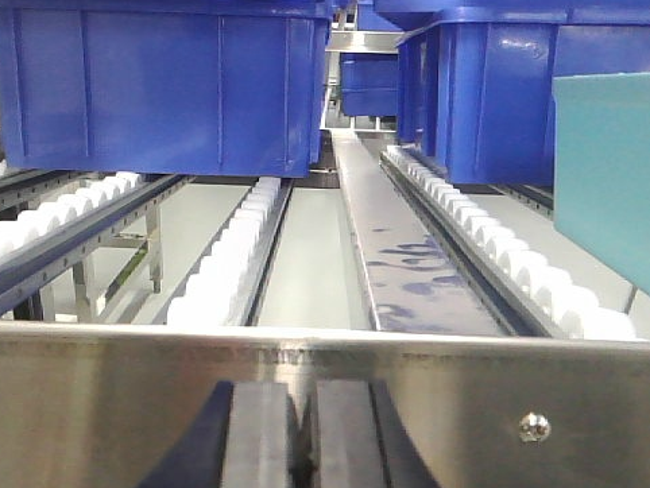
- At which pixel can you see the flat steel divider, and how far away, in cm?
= (398,266), 33.4cm
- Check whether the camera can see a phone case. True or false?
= False
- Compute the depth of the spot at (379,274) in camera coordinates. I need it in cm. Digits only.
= 32.0
